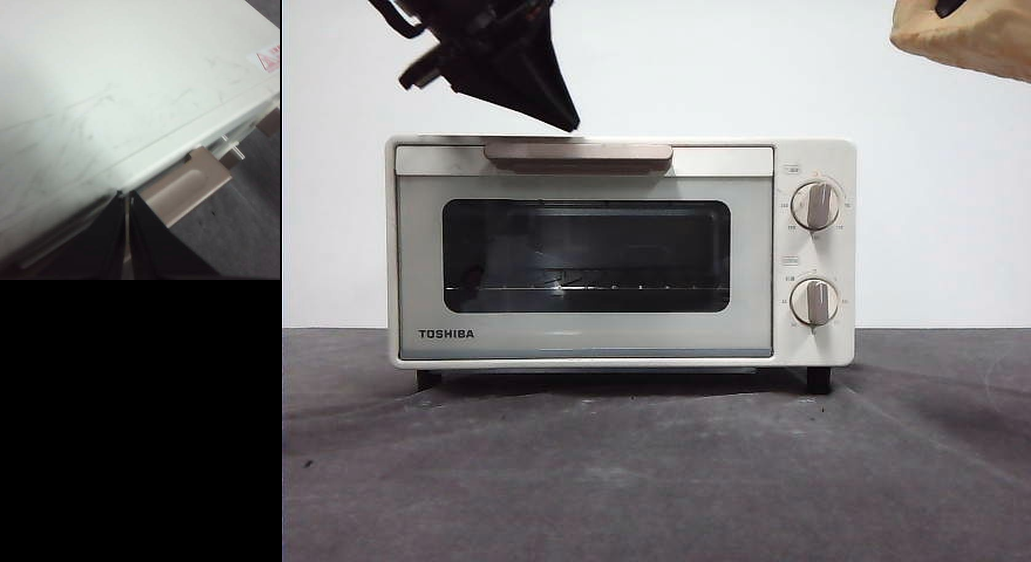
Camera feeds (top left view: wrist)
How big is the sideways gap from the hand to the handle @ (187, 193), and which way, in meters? Approximately 0.033 meters to the right.
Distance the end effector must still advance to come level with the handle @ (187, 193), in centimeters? 1.6 centimeters more.
